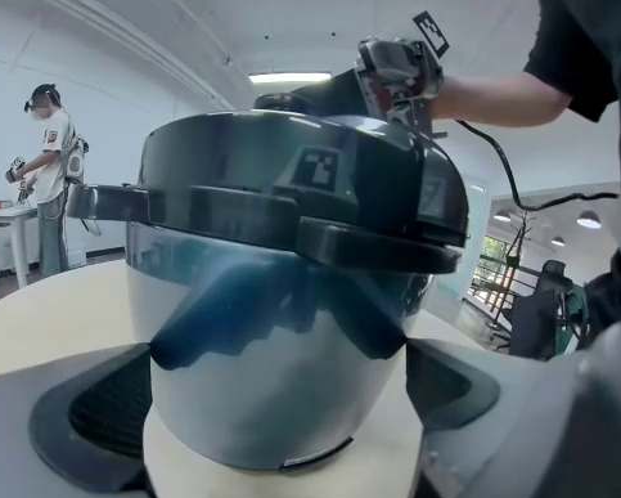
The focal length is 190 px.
What's the distance between the spot at pixel <197, 111> and the spot at pixel <121, 153>? Answer in feet. Use a full sentence.
Between the spot at pixel <197, 111> and the spot at pixel <121, 153>, the distance is 5.9ft.
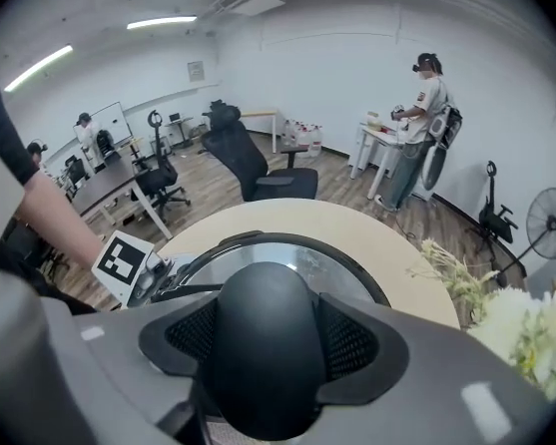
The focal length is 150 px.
What's the distance between the spot at pixel <202, 111> and the spot at pixel <177, 131>? Answer in feet. Use a full sentence.
Between the spot at pixel <202, 111> and the spot at pixel <177, 131>, the distance is 3.3ft.
